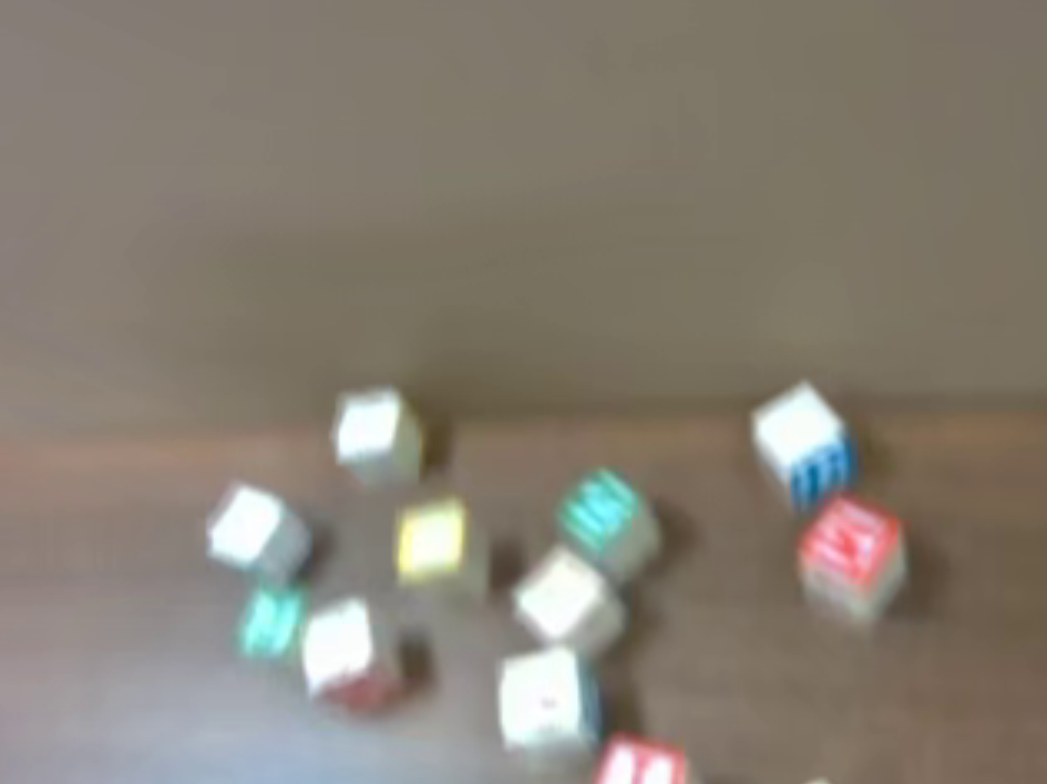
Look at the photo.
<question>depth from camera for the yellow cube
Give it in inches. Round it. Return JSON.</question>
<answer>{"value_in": 18}</answer>
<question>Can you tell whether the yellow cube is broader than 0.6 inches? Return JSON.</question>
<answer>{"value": true}</answer>
